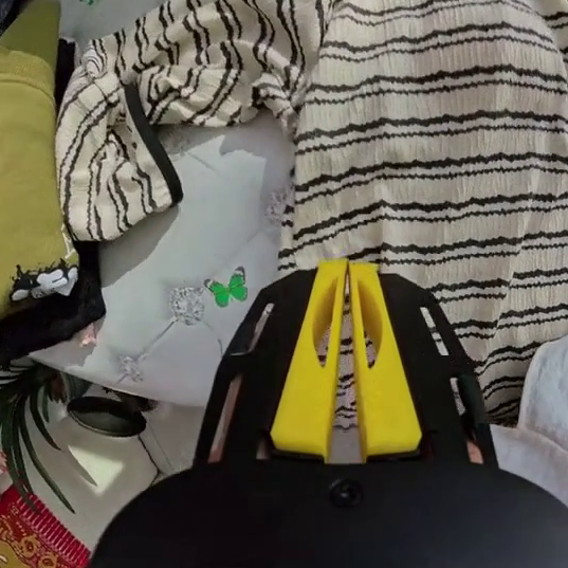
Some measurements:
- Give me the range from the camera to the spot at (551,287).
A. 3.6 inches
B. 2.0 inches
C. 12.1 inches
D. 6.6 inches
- D.
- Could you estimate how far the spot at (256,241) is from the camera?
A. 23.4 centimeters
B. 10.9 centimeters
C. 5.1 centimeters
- A.
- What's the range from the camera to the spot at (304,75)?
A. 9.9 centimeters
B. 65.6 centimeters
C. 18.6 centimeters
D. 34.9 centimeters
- C.
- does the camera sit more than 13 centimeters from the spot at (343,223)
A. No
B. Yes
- B.
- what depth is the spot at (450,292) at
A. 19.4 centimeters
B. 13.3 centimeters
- A.
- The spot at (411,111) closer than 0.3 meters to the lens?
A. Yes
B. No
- A.
